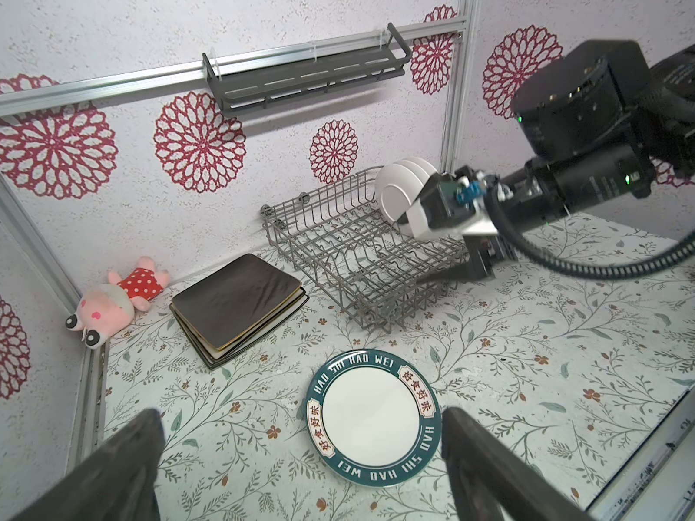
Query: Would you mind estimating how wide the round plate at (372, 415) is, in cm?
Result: 17.5 centimeters
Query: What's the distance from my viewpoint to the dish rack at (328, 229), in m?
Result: 0.843 meters
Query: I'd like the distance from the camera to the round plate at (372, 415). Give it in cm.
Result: 40.6 centimeters
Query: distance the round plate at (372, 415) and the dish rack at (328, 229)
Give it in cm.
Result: 52.3 centimeters
